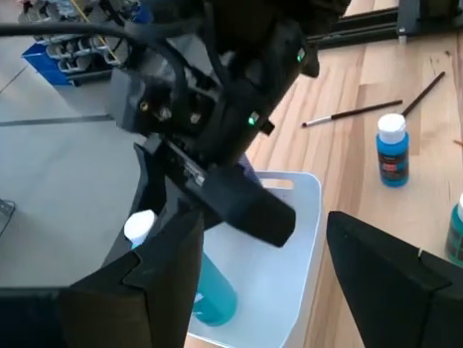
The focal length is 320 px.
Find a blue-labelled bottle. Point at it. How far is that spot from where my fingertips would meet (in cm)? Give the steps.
Where the fingertips would meet: pixel (268, 228), depth ~ 11.0 cm
Blue-labelled bottle: pixel (392, 138), depth ~ 34.4 cm
Ahead = object depth - fingertip depth = 34.4 - 11.0 = 23.4 cm
Right of the fingertips ~ 15.6 cm
Down from the fingertips ~ -5.5 cm
Distance = sqrt(ahead**2 + right**2 + down**2) = sqrt(23.4**2 + 15.6**2 + (-5.5)**2) = 28.7 cm
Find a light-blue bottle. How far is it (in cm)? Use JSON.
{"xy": [217, 297], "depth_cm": 34.4}
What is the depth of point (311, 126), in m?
0.522
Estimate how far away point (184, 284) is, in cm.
8.4
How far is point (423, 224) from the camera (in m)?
0.362
